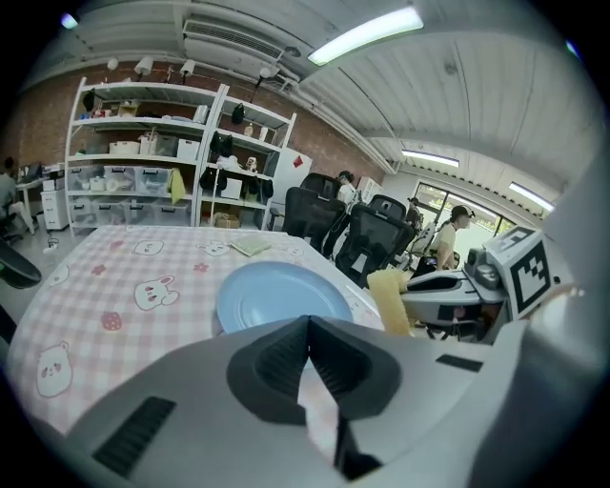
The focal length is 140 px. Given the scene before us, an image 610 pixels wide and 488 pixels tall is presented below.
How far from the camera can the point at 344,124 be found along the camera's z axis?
219.0 centimetres

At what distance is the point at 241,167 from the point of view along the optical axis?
6.270 ft

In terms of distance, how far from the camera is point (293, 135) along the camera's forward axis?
223.6cm

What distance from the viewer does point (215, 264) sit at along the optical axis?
1.040 ft

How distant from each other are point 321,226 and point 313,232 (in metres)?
0.091

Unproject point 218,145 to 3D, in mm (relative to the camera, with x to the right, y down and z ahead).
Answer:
(-956, -1129, 1283)

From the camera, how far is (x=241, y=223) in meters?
2.258

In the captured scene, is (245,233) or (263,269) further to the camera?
(245,233)

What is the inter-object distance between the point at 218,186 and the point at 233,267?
65.56 inches

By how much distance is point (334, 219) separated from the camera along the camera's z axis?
1196 mm

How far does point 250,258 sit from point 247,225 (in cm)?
207.9

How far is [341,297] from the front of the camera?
1.001 feet

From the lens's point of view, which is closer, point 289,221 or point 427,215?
point 289,221

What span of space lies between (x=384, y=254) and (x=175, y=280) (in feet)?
4.095

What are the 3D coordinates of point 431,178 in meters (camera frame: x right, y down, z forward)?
(3.533, -1.880, 3.034)

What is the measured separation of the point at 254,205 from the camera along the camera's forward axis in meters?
1.956

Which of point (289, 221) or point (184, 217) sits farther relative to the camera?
point (184, 217)

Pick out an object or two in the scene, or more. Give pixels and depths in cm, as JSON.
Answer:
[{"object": "sponge", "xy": [391, 297], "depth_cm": 13.8}]
